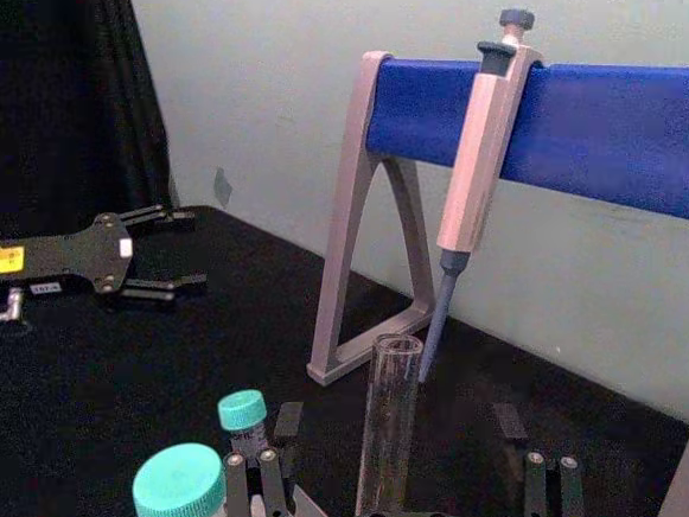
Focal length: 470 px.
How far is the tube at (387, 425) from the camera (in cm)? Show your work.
Actual span ≈ 1.6 cm
Edge pixels: (365, 423), (412, 428)
Span in pixels = √((412 - 365)² + (428 - 423)²) = 47 px
Depth = focal length · actual span / span in pixels = 470 · 1.6 / 47 = 16.0 cm
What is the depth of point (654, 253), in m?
0.355
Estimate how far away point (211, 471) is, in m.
0.188
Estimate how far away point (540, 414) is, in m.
0.385
